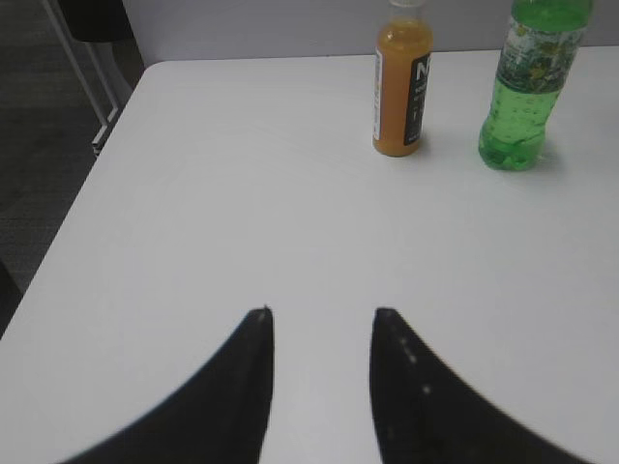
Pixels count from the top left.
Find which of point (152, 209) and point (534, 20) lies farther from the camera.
Point (152, 209) is further.
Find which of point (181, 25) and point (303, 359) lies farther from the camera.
Point (181, 25) is further.
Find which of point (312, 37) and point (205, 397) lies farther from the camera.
Point (312, 37) is further.
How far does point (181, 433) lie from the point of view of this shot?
Approximately 6.8 centimeters.
